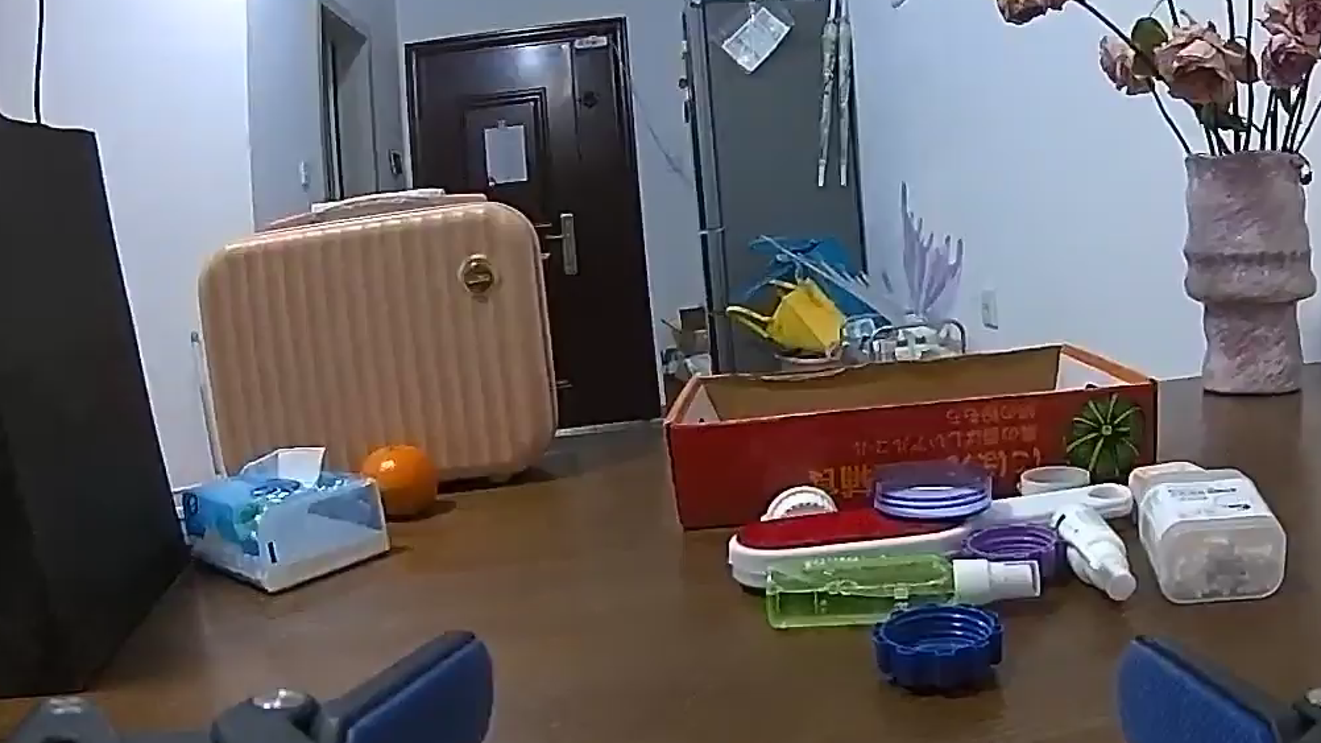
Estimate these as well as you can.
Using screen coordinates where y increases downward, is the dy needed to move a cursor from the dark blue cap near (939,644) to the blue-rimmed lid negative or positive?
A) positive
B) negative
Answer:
B) negative
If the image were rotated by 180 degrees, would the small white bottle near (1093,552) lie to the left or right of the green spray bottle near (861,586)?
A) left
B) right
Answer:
A) left
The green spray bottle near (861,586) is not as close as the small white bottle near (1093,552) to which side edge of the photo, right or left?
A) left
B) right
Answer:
B) right
